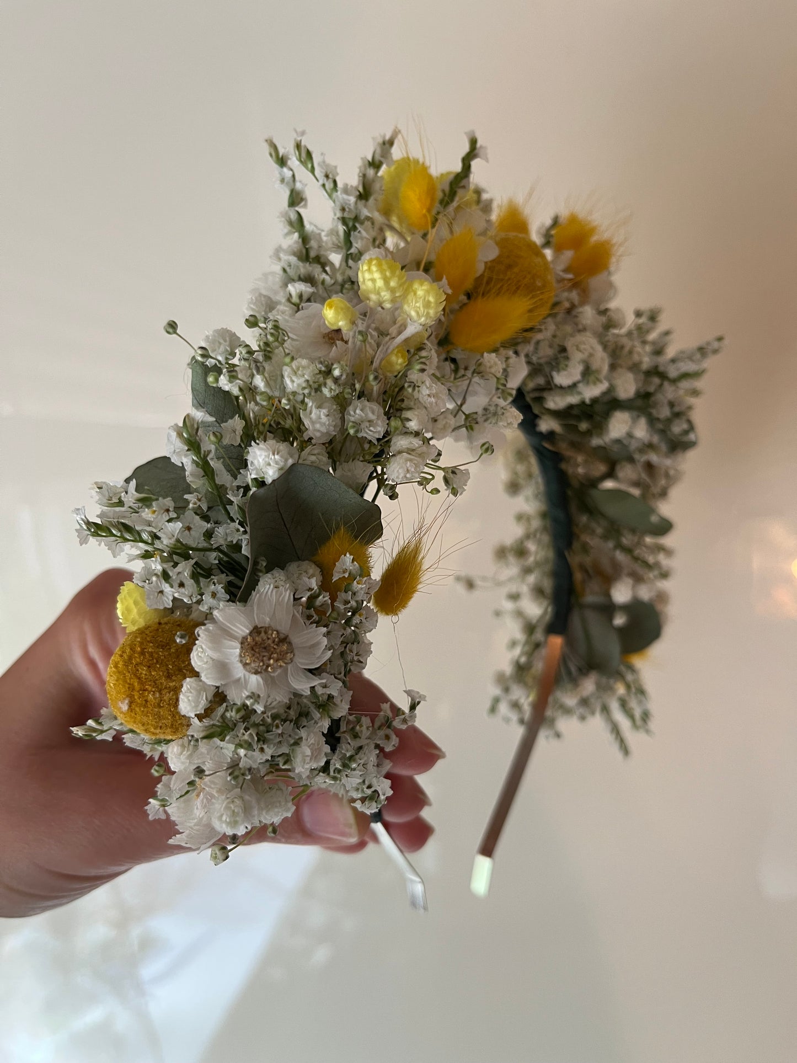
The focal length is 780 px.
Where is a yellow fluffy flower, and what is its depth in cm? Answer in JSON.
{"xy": [153, 677], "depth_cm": 14.2}
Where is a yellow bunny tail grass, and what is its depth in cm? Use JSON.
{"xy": [491, 321], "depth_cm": 17.7}
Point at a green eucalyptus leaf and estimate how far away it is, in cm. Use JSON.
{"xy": [303, 519], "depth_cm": 15.1}
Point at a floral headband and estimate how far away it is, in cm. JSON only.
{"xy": [362, 435], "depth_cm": 15.4}
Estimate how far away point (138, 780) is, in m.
0.215
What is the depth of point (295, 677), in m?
0.142
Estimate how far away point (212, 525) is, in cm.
15.5
